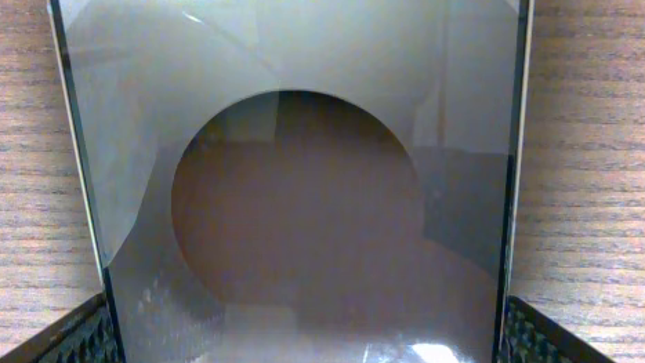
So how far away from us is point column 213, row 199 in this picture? 0.081 metres
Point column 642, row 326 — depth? 0.098 metres
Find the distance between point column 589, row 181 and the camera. 0.089 metres
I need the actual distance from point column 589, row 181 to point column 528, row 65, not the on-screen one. 0.027 metres
